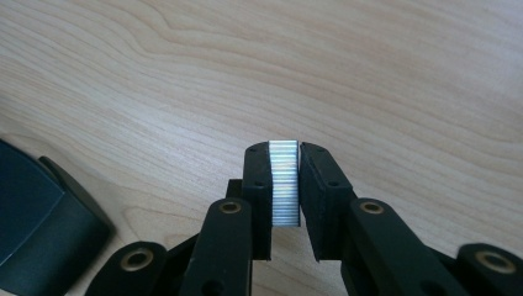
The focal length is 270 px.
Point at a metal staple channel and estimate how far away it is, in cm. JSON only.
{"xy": [281, 148], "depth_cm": 10.7}
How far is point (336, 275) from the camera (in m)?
0.123
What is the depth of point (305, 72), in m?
0.169
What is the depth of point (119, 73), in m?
0.175
